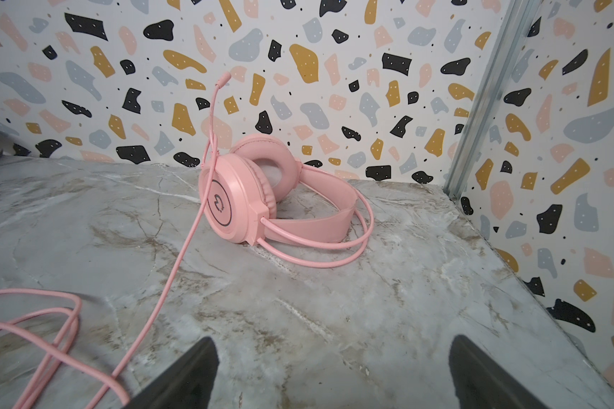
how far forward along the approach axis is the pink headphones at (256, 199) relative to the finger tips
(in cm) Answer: That'd be 17.5 cm.
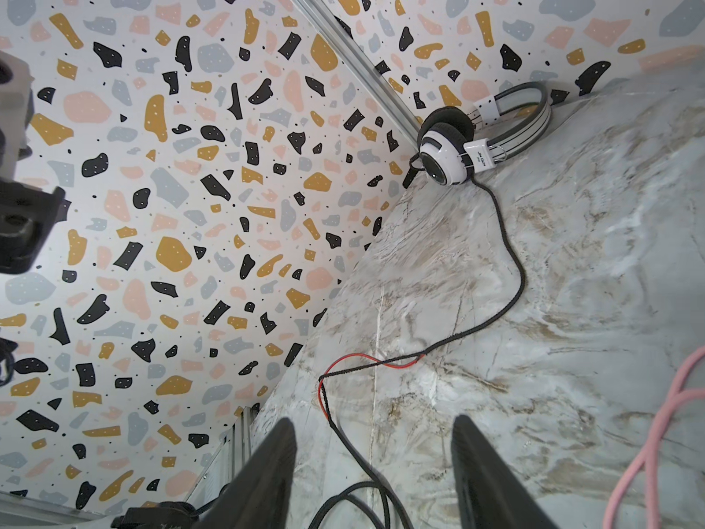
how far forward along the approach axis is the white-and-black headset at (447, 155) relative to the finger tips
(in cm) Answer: That'd be 42.1 cm.
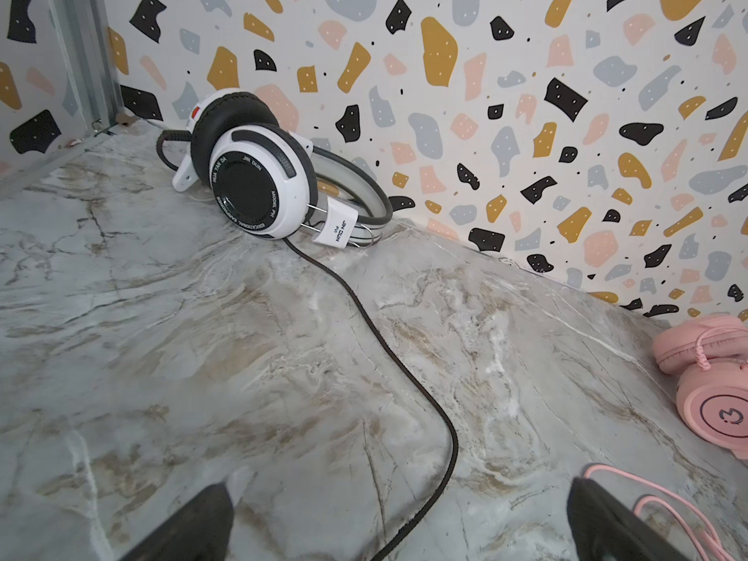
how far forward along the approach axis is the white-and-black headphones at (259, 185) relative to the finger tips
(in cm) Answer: That'd be 25.9 cm.
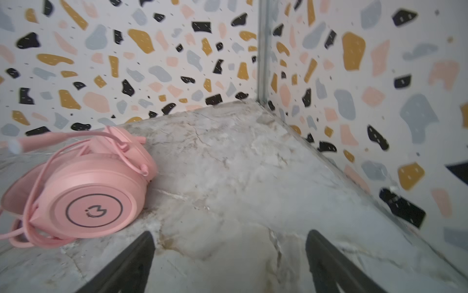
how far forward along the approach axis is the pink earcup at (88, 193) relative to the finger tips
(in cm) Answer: That'd be 7.5 cm.
